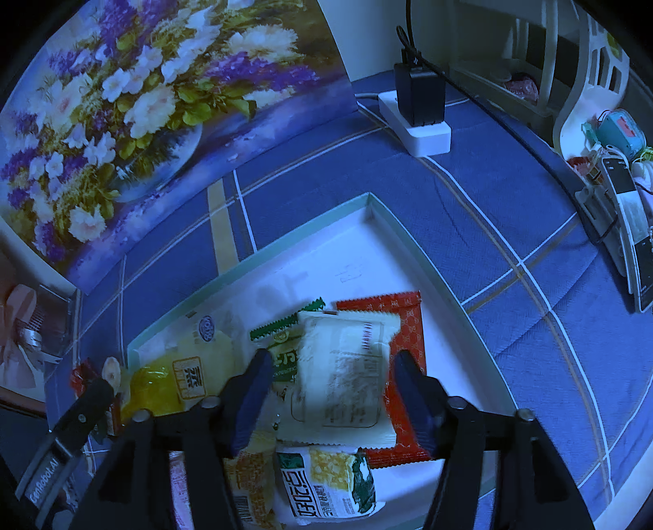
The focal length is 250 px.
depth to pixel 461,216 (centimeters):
19.2
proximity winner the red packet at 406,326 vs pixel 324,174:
red packet at 406,326
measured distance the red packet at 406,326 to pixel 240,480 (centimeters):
15.3
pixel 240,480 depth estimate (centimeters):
11.9
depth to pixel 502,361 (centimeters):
14.4
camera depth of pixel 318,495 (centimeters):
11.5
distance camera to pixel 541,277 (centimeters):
15.4
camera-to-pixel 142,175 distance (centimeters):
24.3
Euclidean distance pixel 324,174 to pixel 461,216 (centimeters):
14.5
